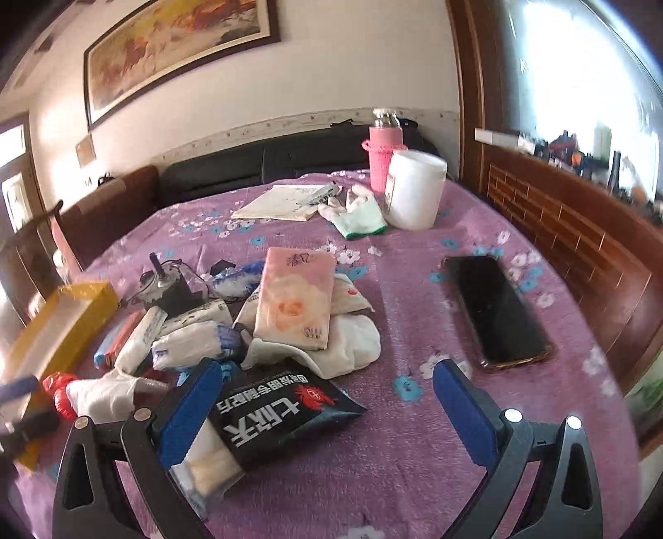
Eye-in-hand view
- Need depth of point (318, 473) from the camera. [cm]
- Maybe 13.0 centimeters.
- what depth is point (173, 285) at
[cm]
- Estimated at 22.7 centimeters.
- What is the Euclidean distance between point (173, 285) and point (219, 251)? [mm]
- The distance is about 161 millimeters.
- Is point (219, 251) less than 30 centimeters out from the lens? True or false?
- false
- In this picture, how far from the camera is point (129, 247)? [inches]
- Roughly 18.7 inches from the viewpoint.
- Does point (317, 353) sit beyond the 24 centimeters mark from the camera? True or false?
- false
